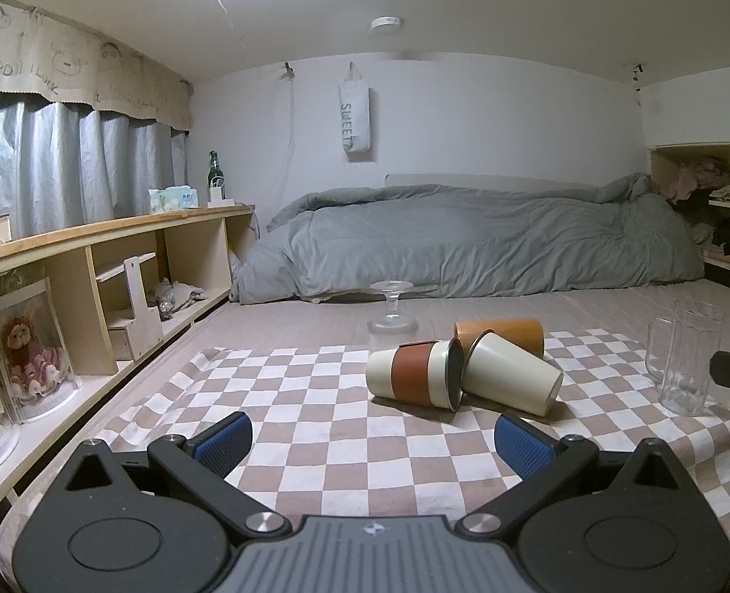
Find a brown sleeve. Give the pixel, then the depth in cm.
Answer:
(414, 380), 39.3 cm

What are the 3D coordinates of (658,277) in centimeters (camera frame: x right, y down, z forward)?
(112.2, -10.2, 108.2)

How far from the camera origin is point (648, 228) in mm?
1197

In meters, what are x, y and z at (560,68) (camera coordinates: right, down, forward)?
(0.901, -1.105, 1.310)

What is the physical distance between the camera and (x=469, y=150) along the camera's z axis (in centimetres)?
144.0

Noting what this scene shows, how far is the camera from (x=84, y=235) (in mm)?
507

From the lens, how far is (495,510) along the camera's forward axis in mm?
61

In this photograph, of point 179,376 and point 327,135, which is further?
point 327,135

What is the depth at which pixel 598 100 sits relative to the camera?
133.7 centimetres

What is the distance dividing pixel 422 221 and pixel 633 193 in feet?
3.665

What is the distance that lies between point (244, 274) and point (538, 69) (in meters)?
1.542

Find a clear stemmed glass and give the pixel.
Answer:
(393, 318)

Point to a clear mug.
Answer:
(687, 359)

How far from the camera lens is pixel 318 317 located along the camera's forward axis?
3.235 ft

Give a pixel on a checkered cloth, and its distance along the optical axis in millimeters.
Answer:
(325, 414), 412 millimeters

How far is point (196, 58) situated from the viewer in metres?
1.124

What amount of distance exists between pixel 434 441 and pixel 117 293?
96.6cm

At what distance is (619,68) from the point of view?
1140 mm

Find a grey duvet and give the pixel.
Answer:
[473,236]

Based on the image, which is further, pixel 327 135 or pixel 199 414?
pixel 327 135

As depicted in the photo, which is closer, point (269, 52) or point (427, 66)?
point (269, 52)

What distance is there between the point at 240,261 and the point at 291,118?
2.150 ft

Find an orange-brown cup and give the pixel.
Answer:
(505,332)
